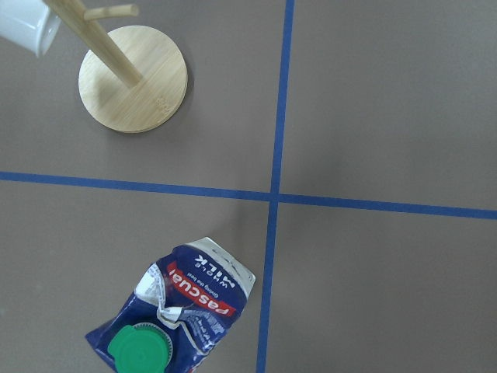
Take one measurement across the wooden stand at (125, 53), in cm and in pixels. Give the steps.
Real size: about 11.0 cm
Edges: (80, 71), (167, 37)
Size in the image = sqrt((167 - 80)^2 + (71 - 37)^2) = 93 px
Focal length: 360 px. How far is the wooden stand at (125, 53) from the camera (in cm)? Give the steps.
Depth = focal length * real size / size in the image = 360 * 11.0 / 93 = 42.6 cm
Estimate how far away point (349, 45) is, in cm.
42.1
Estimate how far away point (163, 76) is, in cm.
41.4
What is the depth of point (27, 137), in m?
0.43
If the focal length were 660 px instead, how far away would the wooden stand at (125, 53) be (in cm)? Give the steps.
Depth = focal length * real size / size in the image = 660 * 11.0 / 93 = 78.1 cm
